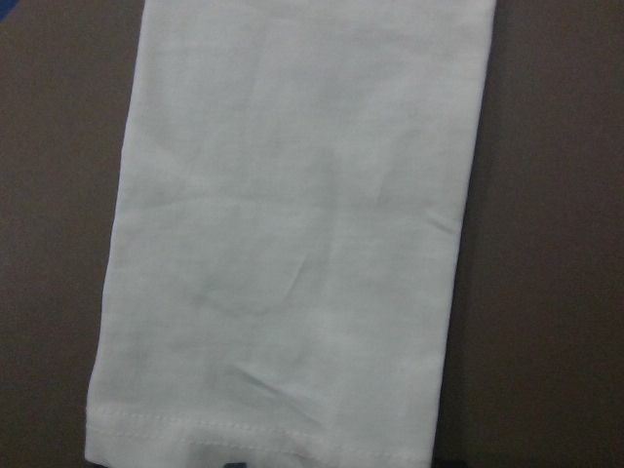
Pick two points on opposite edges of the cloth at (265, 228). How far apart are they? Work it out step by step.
Physical size ≈ 12.3 cm
Opposite edges: (116, 208), (455, 255)
Apparent size = √((455 - 116)² + (255 - 208)²) = 342 px
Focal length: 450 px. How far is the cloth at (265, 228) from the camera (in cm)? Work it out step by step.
Distance from the camera = focal length × physical size / apparent size = 450 × 12.3 / 342 = 16.2 cm
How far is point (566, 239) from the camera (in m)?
0.152
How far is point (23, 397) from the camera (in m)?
0.164
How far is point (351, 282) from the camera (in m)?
0.157
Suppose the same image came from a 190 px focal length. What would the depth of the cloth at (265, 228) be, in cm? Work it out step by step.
Distance from the camera = focal length × physical size / apparent size = 190 × 12.3 / 342 = 6.8 cm
